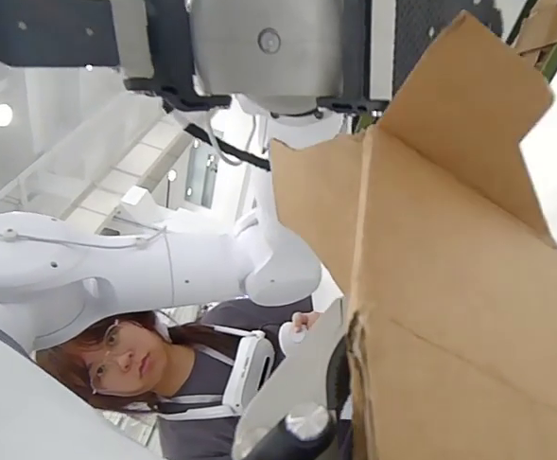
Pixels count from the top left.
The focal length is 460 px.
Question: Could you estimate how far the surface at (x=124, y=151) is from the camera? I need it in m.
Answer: 6.82 metres.

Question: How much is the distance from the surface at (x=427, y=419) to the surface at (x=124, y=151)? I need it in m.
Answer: 7.16 metres.

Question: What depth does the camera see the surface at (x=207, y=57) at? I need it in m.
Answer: 0.19 metres.

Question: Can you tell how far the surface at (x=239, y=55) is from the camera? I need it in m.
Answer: 0.19 metres.

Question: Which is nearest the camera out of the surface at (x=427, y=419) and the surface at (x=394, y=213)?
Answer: The surface at (x=427, y=419).

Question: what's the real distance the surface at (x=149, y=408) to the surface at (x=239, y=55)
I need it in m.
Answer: 0.76 metres.

